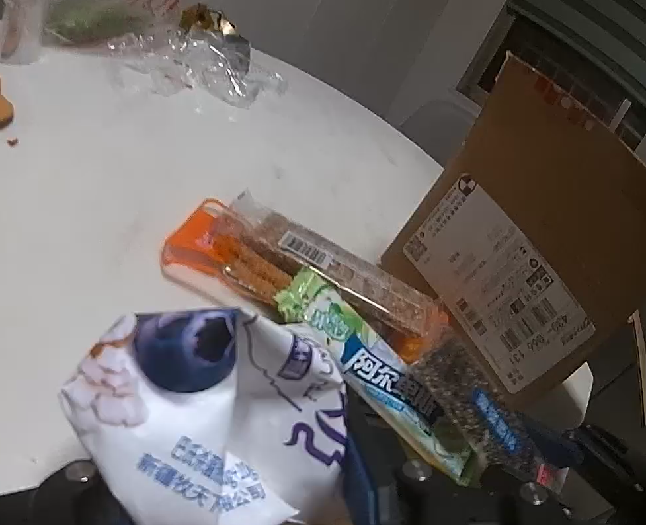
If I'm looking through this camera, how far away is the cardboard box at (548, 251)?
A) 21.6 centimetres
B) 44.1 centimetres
A
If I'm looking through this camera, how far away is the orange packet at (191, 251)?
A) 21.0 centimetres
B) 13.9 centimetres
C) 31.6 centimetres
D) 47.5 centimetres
A
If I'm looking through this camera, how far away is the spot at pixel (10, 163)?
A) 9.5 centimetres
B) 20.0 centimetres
B
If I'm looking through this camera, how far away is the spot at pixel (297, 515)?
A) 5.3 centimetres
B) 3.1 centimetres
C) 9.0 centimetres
C
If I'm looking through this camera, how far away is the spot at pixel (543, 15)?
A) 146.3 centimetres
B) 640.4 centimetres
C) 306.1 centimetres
A
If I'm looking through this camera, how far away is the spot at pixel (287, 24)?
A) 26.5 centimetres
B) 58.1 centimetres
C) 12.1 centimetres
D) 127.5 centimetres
D
